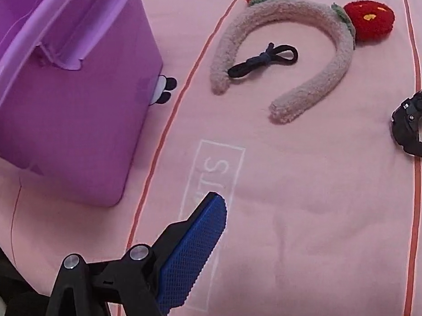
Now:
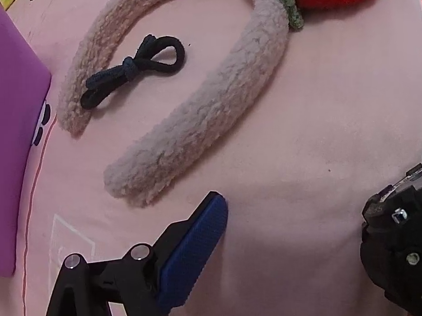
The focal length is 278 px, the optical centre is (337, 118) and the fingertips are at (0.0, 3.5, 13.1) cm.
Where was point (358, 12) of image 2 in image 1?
[380, 42]
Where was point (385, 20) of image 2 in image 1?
[393, 47]
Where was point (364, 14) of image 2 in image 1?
[383, 43]
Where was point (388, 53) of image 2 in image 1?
[396, 61]
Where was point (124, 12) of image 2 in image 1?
[245, 26]
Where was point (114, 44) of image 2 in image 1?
[238, 44]
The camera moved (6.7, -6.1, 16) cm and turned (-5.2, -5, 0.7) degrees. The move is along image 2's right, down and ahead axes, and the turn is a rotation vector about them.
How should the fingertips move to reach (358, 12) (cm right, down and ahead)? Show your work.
In image 1: (380, 42)
Lens distortion: small
Without the rotation = (380, 42) rotated by (5.2, 5, -0.7) degrees = (406, 12)
Disparity in x = 406 - 358 = 48 px
Pixels from centre = 406 - 337 = 69 px
Depth = (focal length * move right - pixels from centre * move ahead) / disparity = (278 * 6.7 - 69 * 16) / 48 = (1862.6 - 1104) / 48 = 758.6 / 48 = 15.8 cm
Right of the camera ≈ 1.3 cm
Down from the camera ≈ -6.4 cm
Offset = (right, down, depth) - fingertips = (1.3, -6.4, 15.8) - (0.0, 3.5, 13.1) = (1.3, -9.9, 2.7) cm
Between the fingers? no
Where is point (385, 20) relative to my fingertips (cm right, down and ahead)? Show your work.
In image 1: (393, 47)
Lens distortion: small
Without the rotation = (393, 47) rotated by (5.2, 5, -0.7) degrees = (420, 17)
Disparity in x = 420 - 385 = 35 px
Pixels from centre = 420 - 337 = 83 px
Depth = (focal length * move right - pixels from centre * move ahead) / disparity = (278 * 6.7 - 83 * 16) / 35 = (1862.6 - 1328) / 35 = 534.6 / 35 = 15.3 cm
Right of the camera ≈ 2.8 cm
Down from the camera ≈ -5.7 cm
Offset = (right, down, depth) - fingertips = (2.8, -5.7, 15.3) - (0.0, 3.5, 13.1) = (2.8, -9.2, 2.2) cm
Between the fingers? no
